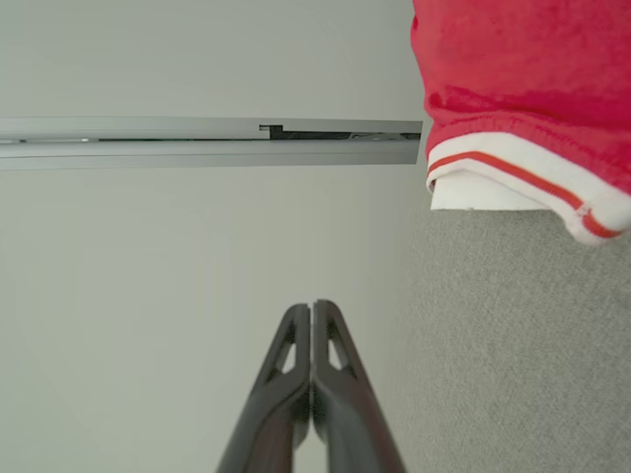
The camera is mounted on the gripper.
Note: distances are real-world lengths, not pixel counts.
Q: how far between the point at (96, 175) and the point at (625, 372)
No need to be exact.
A: Close to 52 centimetres.
Q: depth check: the point at (625, 372) vs the point at (341, 43), which is farther
A: The point at (341, 43) is deeper.
Q: Depth estimate for the point at (183, 118), please. No need to be exact.
A: That's 49 centimetres.
